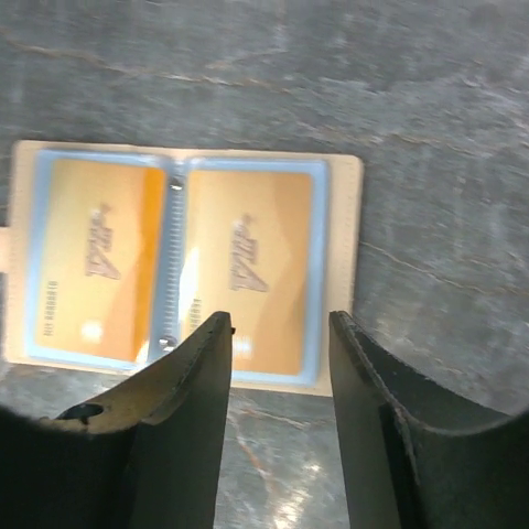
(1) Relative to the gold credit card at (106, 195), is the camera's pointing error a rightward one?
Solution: yes
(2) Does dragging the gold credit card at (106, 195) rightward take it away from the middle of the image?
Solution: no
